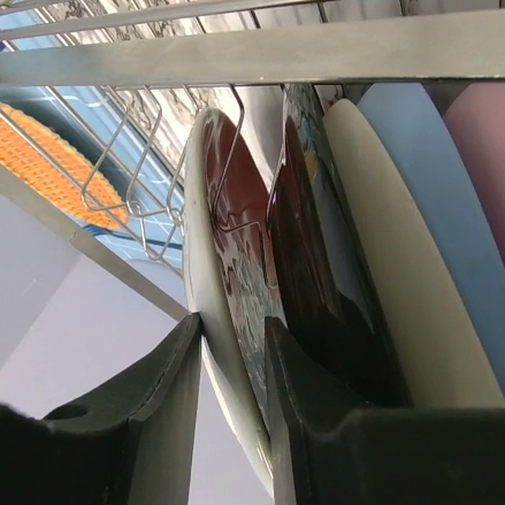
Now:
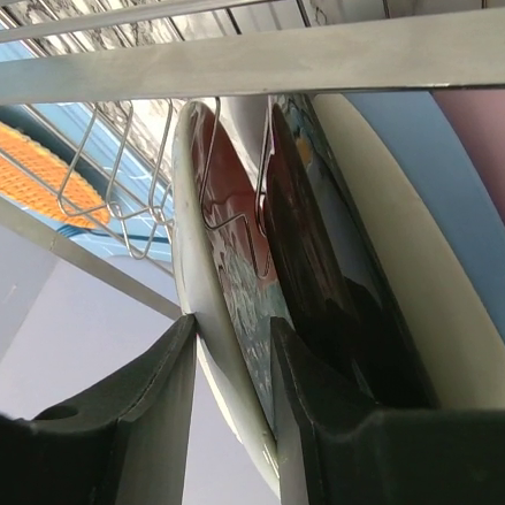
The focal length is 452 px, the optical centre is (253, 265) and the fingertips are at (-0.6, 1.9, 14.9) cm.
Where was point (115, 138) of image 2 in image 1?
[140, 144]
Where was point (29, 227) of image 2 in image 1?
[52, 217]
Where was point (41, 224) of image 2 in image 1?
[65, 217]
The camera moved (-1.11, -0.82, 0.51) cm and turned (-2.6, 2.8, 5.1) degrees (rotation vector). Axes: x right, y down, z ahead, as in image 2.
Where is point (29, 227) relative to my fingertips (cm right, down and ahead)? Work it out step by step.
In image 1: (52, 217)
Lens distortion: small
With the camera's turn undone = (52, 217) rotated by (2.6, -2.8, -5.1) degrees = (19, 214)
Parallax in y = 214 - 227 = -13 px
Pixels from centre = 214 - 265 = -51 px
Depth = (focal length × move down - pixels from centre × move ahead) / parallax = (452 × (-0.82) - (-51) × 0.51) / (-13) = (-370.64 - (-26.01)) / (-13) = -344.63 / (-13) = 26.5 cm
Right of the camera ≈ -13.3 cm
Down from the camera ≈ -2.3 cm
From the fingertips = (right, down, depth) - fingertips = (-13.3, -2.3, 26.5) - (-0.6, 1.9, 14.9) = (-12.7, -4.2, 11.6) cm
Between the fingers? no
